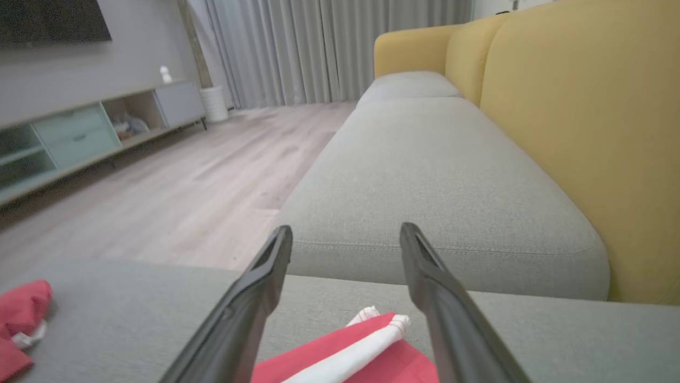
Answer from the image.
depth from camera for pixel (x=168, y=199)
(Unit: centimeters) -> 146.8 centimeters
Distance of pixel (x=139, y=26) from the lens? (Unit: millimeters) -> 2496 millimeters
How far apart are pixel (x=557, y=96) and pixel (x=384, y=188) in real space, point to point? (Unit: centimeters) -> 45.7 centimeters
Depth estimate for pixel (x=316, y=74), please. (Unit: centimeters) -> 345.5 centimeters
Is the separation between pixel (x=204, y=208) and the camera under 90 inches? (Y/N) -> Y
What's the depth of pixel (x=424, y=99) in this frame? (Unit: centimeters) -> 122.8 centimeters
